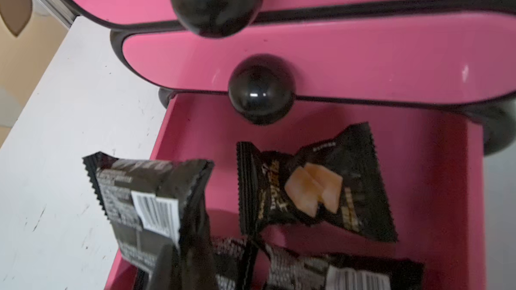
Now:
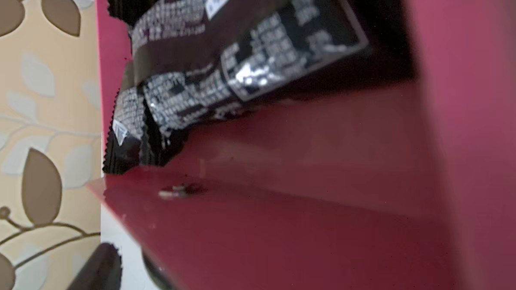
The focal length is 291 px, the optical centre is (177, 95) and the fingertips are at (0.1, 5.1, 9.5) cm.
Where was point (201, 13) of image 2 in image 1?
[319, 287]
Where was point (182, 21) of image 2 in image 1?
[310, 286]
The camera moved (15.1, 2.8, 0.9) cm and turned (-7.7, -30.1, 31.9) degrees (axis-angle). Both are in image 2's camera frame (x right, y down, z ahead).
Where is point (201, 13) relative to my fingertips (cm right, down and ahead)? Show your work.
In image 1: (319, 287)
Lens distortion: small
Corrected for the turn = (319, 287) rotated by (7.7, 30.1, -31.9) degrees = (732, 128)
Shift in x = 732 - 201 = 531 px
Pixels from centre = 732 - 177 = 555 px
Depth = (focal length × move right - pixels from centre × move ahead) / shift = (291 × 15.1 - 555 × 0.9) / 531 = (4394.1 - 499.5) / 531 = 3894.6 / 531 = 7.3 cm
Right of the camera ≈ 0.6 cm
Down from the camera ≈ -1.9 cm
From the fingertips = (right, down, depth) - fingertips = (0.6, -1.9, 7.3) - (0.1, 5.1, 9.5) = (0.5, -7.0, -2.2) cm
Would closing now pinch that exact spot? no
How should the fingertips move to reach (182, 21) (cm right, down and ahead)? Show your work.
In image 1: (310, 286)
Lens distortion: small
Corrected for the turn = (310, 286) rotated by (7.7, 30.1, -31.9) degrees = (706, 133)
Shift in x = 706 - 182 = 524 px
Pixels from centre = 706 - 177 = 529 px
Depth = (focal length × move right - pixels from centre × move ahead) / shift = (291 × 15.1 - 529 × 0.9) / 524 = (4394.1 - 476.1) / 524 = 3918 / 524 = 7.5 cm
Right of the camera = (x - centre x) × depth / focal length = (182 - 177) × 7.5 / 291 = 0.1 cm
Down from the camera = (y - centre y) × depth / focal length = (21 - 95) × 7.5 / 291 = -1.9 cm
From the fingertips = (right, down, depth) - fingertips = (0.1, -1.9, 7.5) - (0.1, 5.1, 9.5) = (0.0, -7.0, -2.0) cm
Would closing now pinch that exact spot? no
